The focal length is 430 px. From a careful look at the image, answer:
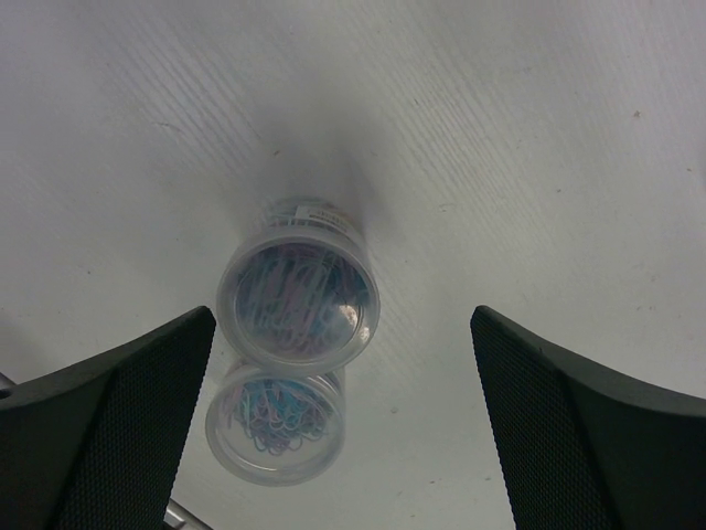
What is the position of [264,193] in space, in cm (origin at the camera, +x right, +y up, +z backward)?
(-4.3, 3.3, -19.2)

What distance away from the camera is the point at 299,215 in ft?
0.630

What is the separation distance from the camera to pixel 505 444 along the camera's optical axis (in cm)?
11.3

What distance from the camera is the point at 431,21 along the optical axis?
0.170 meters

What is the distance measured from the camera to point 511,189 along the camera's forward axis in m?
0.198

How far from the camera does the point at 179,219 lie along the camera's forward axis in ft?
0.639

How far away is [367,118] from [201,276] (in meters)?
0.107

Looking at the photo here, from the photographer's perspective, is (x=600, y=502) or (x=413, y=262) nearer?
(x=600, y=502)

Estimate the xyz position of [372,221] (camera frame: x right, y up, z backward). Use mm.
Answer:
(6, 22, -200)

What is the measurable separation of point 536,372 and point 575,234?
0.136 metres

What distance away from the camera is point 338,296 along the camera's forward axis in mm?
158

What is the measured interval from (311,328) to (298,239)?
36 millimetres

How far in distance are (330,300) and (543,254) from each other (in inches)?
4.59

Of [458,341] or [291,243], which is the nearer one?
[291,243]

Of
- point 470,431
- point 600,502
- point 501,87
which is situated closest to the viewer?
point 600,502

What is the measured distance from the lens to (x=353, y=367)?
9.12 inches

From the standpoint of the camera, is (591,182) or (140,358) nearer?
(140,358)

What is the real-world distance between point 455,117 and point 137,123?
0.134 metres

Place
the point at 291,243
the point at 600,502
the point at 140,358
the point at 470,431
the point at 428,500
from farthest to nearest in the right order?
the point at 428,500 → the point at 470,431 → the point at 291,243 → the point at 140,358 → the point at 600,502

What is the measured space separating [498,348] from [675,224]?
0.154 meters

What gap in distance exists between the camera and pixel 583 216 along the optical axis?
8.09 inches

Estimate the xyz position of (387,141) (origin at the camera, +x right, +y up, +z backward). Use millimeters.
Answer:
(12, 55, -187)

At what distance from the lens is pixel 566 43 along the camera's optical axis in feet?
0.575
